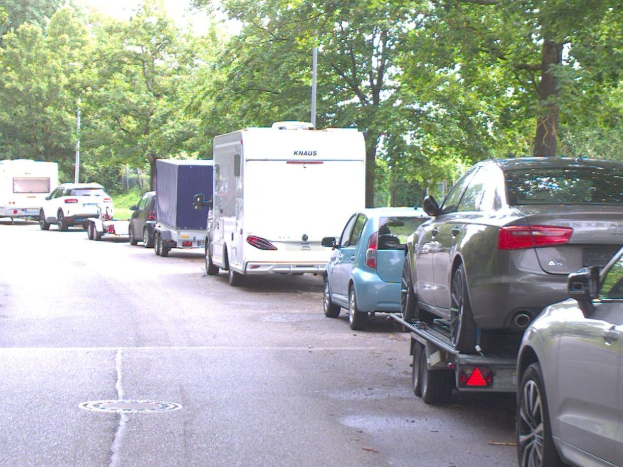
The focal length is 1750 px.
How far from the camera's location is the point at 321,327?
22173mm

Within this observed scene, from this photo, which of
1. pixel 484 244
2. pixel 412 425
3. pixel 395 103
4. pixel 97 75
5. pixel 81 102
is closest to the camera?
pixel 484 244

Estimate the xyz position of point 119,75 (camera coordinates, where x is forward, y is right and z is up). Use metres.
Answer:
(64.84, -7.14, 5.82)

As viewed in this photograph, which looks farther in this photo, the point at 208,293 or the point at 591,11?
the point at 208,293

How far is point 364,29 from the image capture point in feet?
133

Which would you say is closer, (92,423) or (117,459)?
(117,459)

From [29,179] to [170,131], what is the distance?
11258mm

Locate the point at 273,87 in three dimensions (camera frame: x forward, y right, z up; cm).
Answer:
(4451, -98, 368)

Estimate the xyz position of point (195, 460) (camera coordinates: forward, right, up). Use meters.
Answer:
(10.56, -0.70, -1.37)

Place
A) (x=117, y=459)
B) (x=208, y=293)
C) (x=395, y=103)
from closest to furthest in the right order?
(x=117, y=459)
(x=208, y=293)
(x=395, y=103)

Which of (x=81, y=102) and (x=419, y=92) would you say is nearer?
(x=419, y=92)

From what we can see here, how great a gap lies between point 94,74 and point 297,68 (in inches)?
1013

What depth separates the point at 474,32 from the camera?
34.4 metres

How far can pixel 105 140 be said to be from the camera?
216 feet

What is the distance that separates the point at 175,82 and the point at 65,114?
13.0 meters

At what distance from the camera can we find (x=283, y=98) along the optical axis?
43688 millimetres

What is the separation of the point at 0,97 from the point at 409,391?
65.5 metres

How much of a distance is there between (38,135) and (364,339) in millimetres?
59994

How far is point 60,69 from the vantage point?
77570 mm

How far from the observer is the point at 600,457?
7883mm

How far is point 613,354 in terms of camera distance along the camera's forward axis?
7.67m

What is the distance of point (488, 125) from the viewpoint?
42.0 m

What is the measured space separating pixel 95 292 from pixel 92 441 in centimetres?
1808
